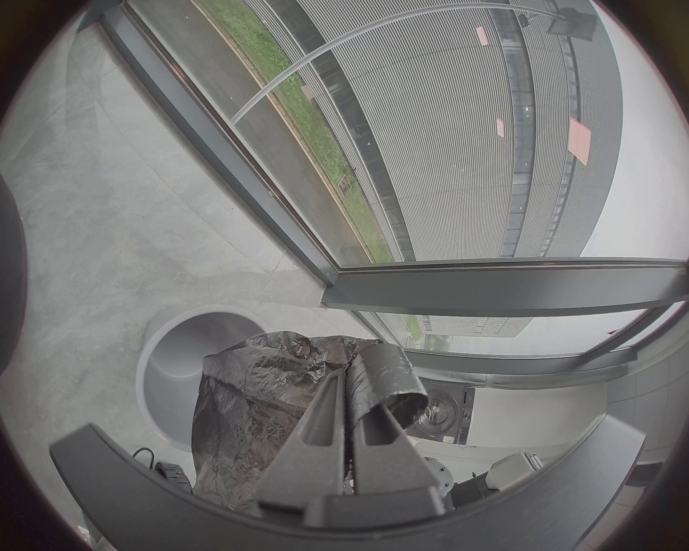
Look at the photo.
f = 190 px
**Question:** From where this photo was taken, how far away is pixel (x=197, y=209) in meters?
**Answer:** 0.350 metres from the camera.

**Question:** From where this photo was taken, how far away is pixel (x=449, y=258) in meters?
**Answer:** 0.561 metres from the camera.

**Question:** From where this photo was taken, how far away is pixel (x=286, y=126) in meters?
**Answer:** 0.328 metres from the camera.

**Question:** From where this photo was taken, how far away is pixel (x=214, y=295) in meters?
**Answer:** 0.397 metres from the camera.

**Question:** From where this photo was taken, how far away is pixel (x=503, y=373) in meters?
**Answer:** 1.400 metres from the camera.

